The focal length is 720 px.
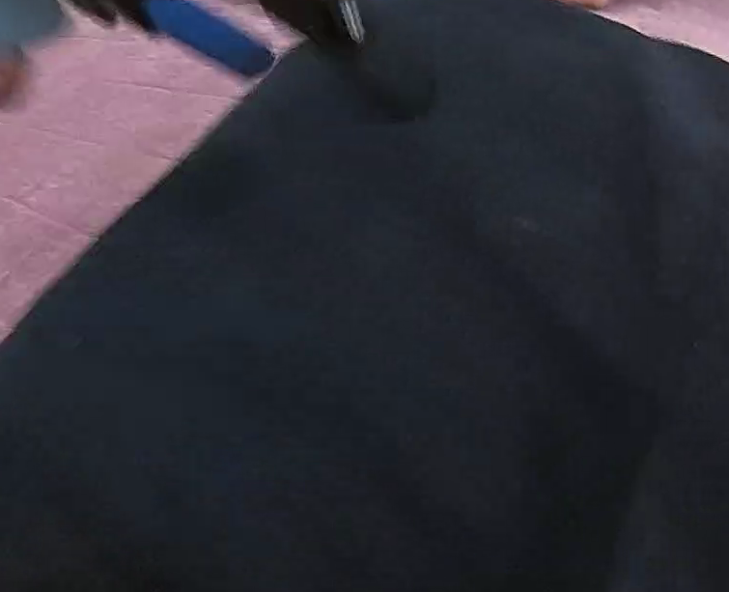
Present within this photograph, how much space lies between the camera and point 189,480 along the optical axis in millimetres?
149

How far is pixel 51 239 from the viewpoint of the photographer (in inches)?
15.13

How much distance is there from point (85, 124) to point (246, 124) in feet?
1.03

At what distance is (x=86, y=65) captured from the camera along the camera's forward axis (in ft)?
1.92

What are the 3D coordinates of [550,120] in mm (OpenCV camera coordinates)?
(55, -55, 208)

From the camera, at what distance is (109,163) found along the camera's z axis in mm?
430

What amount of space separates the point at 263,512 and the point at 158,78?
44.3 cm

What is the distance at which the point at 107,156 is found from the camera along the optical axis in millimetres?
438

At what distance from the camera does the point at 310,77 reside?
0.24 m

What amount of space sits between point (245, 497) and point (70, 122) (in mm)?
443

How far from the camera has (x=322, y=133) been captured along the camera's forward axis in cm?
21.8

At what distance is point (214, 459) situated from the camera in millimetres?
151

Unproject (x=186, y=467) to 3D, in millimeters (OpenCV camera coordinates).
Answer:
(-39, 37, 150)

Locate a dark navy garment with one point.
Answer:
(418,365)
